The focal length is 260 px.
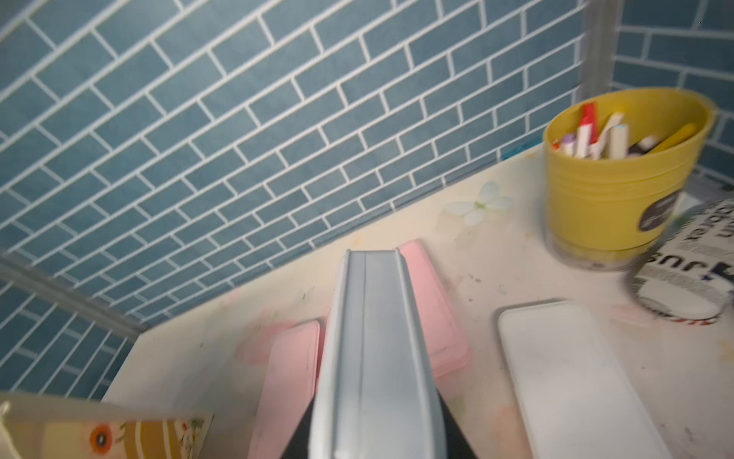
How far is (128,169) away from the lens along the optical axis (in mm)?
494

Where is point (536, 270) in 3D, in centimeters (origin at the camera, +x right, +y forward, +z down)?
(22.9, 35.5, 4.3)

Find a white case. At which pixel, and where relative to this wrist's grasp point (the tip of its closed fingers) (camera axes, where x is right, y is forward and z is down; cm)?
(572, 378), offset (18.7, 14.4, 7.2)

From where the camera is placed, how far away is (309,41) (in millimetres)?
410

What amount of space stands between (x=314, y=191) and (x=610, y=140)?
0.482 meters

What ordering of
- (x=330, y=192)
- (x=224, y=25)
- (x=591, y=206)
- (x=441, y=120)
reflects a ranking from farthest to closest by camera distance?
(x=330, y=192) > (x=441, y=120) > (x=224, y=25) > (x=591, y=206)

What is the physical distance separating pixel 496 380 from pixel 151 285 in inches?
31.34

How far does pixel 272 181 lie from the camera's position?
0.548 m

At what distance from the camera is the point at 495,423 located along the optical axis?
0.870ft

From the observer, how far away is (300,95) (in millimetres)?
457

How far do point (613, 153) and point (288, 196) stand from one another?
0.533m

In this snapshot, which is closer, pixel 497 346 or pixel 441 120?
pixel 497 346

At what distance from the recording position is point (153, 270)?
25.03 inches

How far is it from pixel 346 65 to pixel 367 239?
0.999 ft

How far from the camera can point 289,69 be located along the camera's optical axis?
0.433 metres

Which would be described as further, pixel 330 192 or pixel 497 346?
pixel 330 192

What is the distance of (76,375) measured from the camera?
1.918 ft

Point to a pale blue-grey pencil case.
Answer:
(375,349)

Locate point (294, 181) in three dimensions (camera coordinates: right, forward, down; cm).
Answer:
(-16.3, 55.3, -11.2)
